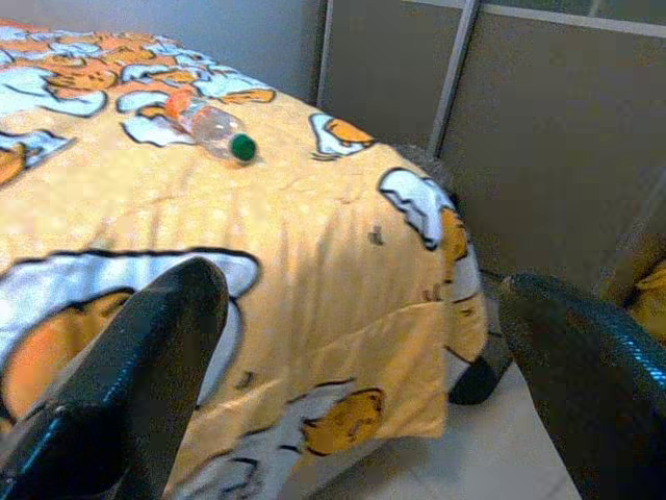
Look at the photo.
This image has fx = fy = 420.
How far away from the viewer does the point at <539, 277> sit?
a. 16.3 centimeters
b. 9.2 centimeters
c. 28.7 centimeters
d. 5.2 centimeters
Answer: b. 9.2 centimeters
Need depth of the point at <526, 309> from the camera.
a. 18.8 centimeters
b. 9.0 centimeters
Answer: b. 9.0 centimeters
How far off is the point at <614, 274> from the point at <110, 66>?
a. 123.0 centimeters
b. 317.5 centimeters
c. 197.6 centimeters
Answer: a. 123.0 centimeters
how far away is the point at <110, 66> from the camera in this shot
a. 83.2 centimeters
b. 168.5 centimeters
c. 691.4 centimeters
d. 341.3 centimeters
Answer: a. 83.2 centimeters
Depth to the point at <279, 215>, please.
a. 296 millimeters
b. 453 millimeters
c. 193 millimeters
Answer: b. 453 millimeters
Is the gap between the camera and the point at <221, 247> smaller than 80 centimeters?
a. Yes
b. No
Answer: a. Yes
